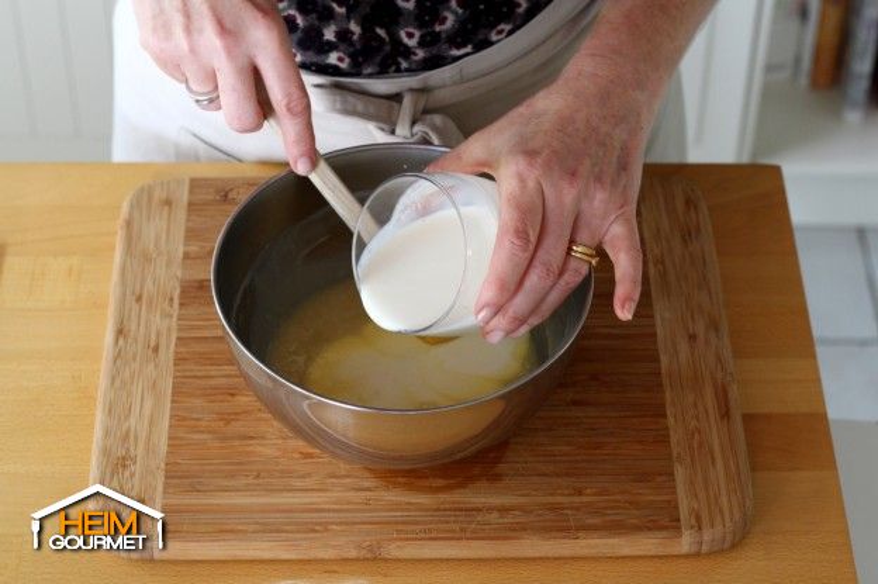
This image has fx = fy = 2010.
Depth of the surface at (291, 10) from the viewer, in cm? 134.0 centimetres, roughly.
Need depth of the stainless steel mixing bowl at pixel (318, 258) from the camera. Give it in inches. Looks like 52.5 inches.
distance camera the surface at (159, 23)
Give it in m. 1.231 metres, roughly.
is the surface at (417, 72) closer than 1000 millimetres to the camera no
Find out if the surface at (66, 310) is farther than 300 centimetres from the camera no
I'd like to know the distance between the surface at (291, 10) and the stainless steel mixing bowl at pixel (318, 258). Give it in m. I get 0.166 metres.
